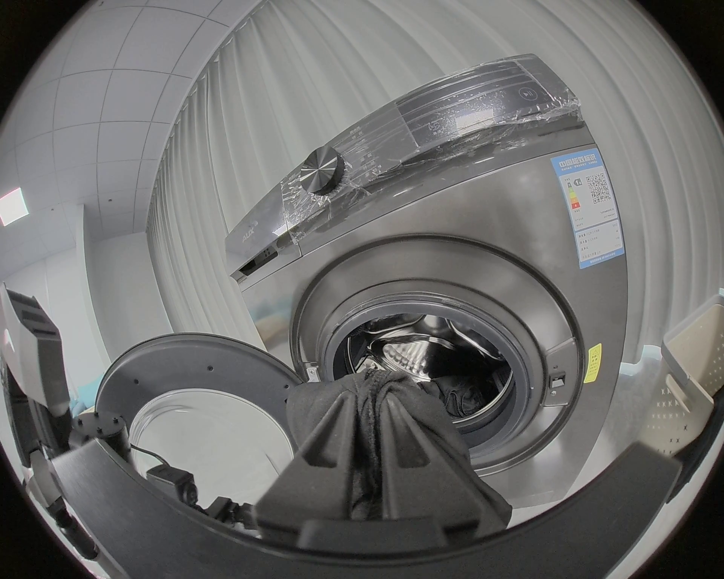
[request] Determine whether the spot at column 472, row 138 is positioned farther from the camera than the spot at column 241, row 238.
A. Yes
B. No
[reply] B.
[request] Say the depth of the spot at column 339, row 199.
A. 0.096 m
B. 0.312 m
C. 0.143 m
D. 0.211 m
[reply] D.
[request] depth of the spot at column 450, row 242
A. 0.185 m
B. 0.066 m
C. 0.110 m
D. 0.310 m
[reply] A.
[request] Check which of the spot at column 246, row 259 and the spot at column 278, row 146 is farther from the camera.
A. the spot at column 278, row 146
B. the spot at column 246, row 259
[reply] A.
